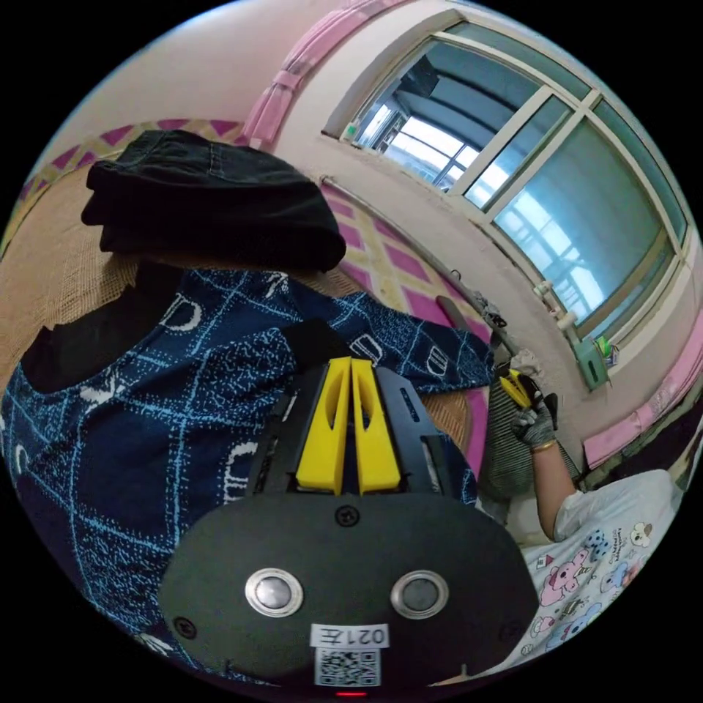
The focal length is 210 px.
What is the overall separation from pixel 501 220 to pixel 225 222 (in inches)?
46.93

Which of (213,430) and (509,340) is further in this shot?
(509,340)

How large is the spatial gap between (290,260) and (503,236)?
1.050m

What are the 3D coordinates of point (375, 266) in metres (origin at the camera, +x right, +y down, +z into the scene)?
(0.055, -0.234, 0.495)

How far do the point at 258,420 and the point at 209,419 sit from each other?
0.042 m

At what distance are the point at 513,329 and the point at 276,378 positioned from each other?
1.046m

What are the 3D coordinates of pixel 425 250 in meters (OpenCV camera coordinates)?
(0.323, -0.491, 0.825)

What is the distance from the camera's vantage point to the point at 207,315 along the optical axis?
0.188m

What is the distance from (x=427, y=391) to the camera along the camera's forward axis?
26.8 cm

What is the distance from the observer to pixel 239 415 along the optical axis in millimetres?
151

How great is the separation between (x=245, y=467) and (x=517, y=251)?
1.225m

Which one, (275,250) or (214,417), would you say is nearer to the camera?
(214,417)

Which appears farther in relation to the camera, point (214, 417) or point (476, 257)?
point (476, 257)

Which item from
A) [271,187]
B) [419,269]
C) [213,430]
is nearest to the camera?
[213,430]

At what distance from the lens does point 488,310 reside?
29.50 inches

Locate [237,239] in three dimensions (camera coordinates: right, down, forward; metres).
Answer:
(-0.159, -0.163, 0.228)

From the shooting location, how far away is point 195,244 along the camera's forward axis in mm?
205

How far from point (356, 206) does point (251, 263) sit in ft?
2.797

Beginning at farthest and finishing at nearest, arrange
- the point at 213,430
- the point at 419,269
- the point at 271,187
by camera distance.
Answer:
1. the point at 419,269
2. the point at 271,187
3. the point at 213,430

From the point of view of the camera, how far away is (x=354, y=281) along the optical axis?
388mm

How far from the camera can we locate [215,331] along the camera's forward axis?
0.610ft

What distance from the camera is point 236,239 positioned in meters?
0.226

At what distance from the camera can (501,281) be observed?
0.755 metres
